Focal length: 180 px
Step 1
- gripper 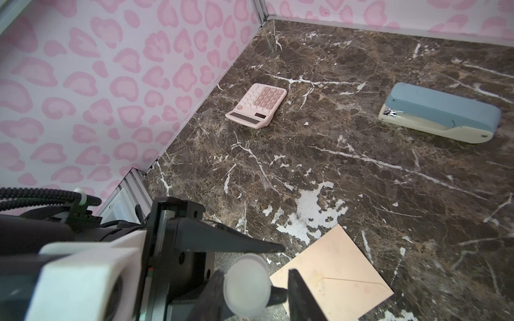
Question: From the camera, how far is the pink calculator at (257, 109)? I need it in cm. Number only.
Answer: 48.2

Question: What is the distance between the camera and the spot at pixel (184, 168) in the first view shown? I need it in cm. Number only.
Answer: 54.5

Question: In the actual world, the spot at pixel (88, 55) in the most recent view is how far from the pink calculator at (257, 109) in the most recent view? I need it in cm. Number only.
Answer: 44.4

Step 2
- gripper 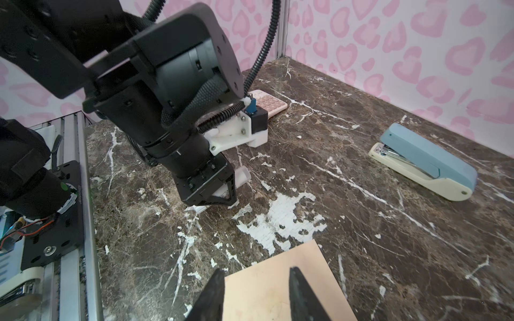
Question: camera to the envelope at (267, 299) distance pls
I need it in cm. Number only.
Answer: 22.3

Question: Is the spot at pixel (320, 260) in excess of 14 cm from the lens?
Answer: Yes.

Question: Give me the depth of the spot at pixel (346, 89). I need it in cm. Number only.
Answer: 54.7

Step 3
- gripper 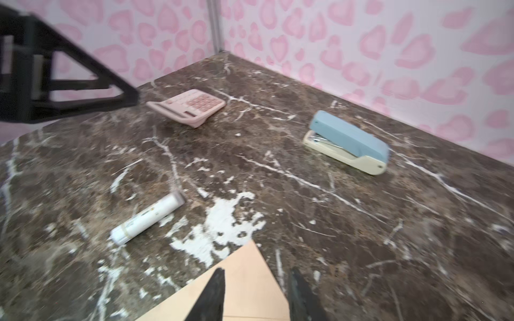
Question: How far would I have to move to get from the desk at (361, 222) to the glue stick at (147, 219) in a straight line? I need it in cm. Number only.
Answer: 32.4

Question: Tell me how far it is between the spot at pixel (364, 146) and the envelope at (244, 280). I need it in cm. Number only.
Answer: 27.6

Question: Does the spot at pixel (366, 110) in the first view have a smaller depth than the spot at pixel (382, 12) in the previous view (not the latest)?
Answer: Yes.

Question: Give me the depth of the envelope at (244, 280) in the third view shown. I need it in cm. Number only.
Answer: 23.0

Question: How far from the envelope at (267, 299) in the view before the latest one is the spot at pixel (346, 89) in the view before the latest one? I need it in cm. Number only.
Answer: 55.5

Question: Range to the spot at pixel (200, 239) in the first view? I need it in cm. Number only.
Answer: 13.1

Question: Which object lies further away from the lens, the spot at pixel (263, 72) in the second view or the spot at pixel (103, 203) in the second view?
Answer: spot at pixel (263, 72) in the second view

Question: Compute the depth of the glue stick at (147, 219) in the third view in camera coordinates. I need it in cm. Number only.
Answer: 26.4

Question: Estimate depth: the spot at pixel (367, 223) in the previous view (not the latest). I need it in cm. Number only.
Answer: 28.3

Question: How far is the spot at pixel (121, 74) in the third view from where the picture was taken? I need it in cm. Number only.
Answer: 56.5

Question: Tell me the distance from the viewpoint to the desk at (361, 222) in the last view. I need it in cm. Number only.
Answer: 28.0

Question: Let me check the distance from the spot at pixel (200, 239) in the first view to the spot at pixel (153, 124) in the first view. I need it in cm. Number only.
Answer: 62.1

